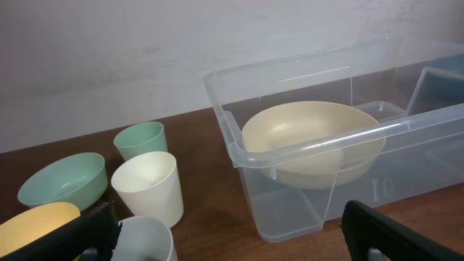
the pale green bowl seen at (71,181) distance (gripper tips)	43.6 cm
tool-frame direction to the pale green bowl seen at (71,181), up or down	down
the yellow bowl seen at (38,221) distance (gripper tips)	33.6 cm
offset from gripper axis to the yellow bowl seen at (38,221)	25.2 cm left, 16.6 cm down
